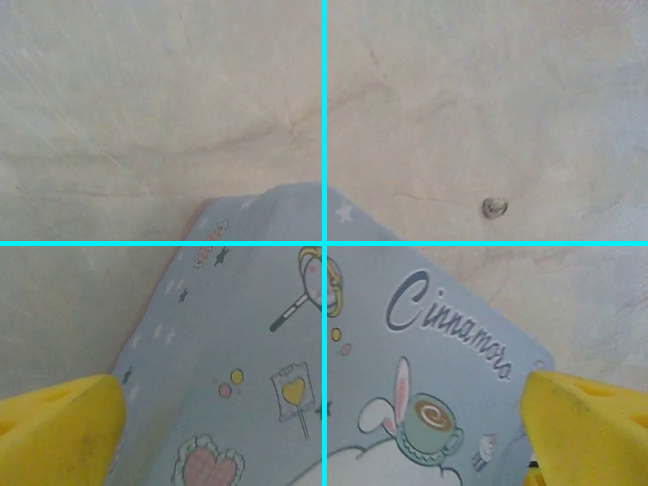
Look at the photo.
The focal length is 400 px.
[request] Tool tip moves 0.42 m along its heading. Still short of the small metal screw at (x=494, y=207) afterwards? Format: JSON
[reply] {"answer": false}
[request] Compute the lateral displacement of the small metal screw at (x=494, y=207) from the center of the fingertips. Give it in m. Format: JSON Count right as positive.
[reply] {"right_m": 0.13}
